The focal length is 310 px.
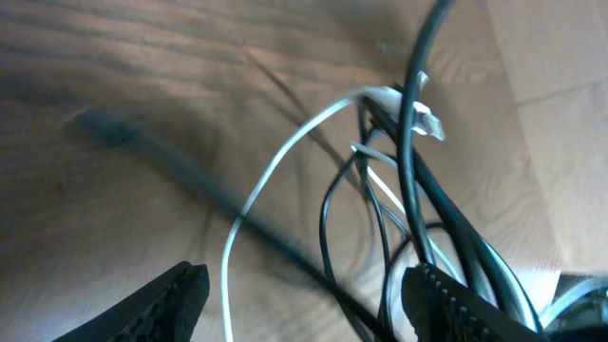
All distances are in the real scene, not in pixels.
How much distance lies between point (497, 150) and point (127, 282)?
0.61 meters

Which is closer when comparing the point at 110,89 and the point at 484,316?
the point at 484,316

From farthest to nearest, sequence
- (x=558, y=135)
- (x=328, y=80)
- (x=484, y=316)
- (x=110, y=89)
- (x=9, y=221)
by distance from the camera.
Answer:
1. (x=558, y=135)
2. (x=328, y=80)
3. (x=110, y=89)
4. (x=9, y=221)
5. (x=484, y=316)

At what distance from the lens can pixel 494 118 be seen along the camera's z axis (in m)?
0.59

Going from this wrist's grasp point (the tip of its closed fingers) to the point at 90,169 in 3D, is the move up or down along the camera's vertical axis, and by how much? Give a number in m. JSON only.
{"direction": "up", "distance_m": 0.035}

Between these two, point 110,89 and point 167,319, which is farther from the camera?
point 110,89

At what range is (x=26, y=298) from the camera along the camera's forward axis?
0.12 metres

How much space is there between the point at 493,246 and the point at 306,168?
0.38 m

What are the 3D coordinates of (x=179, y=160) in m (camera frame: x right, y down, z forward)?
(-0.068, -0.006, 0.166)

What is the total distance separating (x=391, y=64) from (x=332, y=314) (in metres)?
0.27

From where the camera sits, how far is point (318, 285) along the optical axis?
0.705 ft

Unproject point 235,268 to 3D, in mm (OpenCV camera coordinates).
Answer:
(-40, 55, 176)

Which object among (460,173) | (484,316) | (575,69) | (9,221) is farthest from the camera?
(575,69)

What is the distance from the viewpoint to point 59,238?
0.13 m

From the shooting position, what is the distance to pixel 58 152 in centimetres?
13.1

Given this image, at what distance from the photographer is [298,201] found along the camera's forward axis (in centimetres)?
21.7

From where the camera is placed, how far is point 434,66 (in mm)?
436

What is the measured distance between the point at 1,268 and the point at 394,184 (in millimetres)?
278

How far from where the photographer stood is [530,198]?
0.66 m

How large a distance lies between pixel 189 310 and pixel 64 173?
8.9 centimetres

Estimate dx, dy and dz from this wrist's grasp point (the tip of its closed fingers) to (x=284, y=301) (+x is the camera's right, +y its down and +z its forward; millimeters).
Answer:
(-13, 48, 98)

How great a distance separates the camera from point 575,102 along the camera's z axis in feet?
2.12

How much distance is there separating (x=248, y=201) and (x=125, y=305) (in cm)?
12.4

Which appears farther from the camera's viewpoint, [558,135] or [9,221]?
[558,135]

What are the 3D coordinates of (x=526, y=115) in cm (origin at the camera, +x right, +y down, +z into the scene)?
(51.3, -13.0, 71.0)

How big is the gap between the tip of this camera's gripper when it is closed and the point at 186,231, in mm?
90

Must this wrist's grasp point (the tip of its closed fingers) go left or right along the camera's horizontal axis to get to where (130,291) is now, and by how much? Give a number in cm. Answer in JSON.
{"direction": "left", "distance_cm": 7.9}
